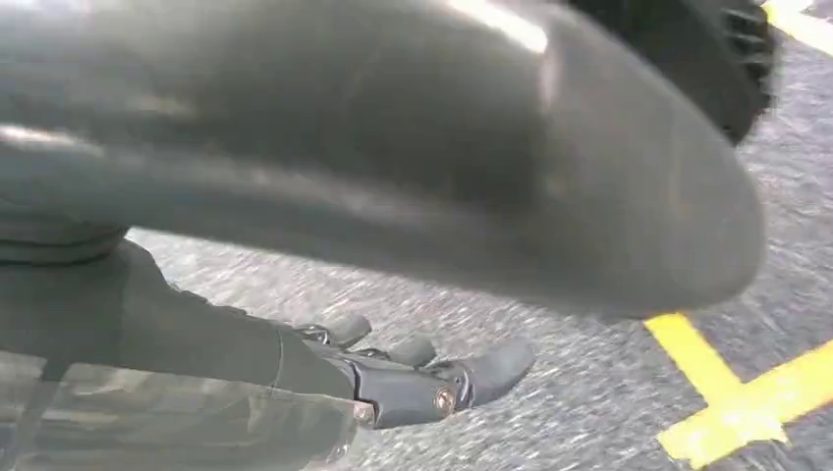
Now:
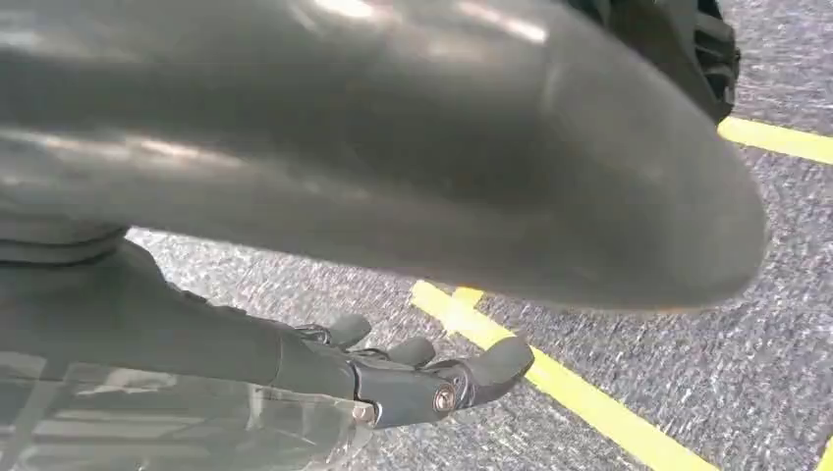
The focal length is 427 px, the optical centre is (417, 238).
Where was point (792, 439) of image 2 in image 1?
out of view
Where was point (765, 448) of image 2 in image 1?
out of view
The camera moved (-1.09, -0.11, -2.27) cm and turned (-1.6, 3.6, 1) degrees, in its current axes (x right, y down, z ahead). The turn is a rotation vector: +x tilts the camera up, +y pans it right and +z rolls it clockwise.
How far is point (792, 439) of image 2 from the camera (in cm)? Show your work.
Same point in image 1: out of view, so can't triangulate
Depth by eye: about 18.7 cm
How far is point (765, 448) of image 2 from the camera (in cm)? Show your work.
Same point in image 1: out of view, so can't triangulate
Depth by eye: about 18.9 cm
